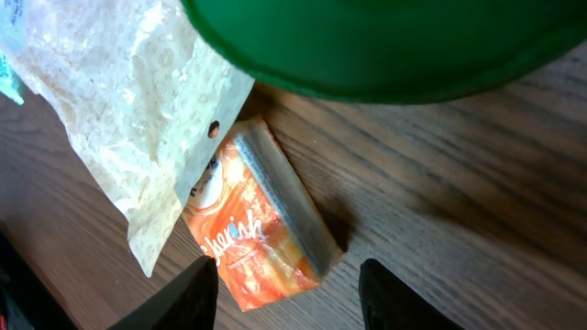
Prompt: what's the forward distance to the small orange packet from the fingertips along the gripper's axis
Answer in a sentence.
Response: Ignoring sideways offset, the small orange packet is ahead of the fingertips along the gripper's pointing direction by 0.9 inches.

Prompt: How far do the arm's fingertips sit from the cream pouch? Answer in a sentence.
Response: The gap from the gripper tips to the cream pouch is around 4.6 inches.

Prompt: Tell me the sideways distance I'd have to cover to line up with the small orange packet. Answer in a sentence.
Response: The side-to-side move that centers the gripper on the small orange packet is 0.4 inches left.

